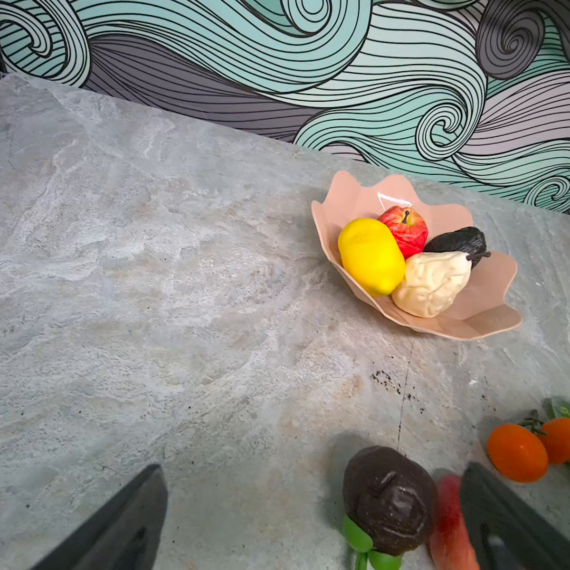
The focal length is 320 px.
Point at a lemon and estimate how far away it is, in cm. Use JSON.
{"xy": [368, 248], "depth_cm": 30.8}
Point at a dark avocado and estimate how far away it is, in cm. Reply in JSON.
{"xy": [463, 240], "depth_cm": 36.0}
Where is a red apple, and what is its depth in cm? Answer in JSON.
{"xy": [403, 220], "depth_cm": 36.7}
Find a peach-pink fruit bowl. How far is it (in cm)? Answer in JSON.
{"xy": [479, 315], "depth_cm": 35.1}
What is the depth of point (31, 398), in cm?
21.7
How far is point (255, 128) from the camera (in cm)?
56.7
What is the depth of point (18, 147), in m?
0.36
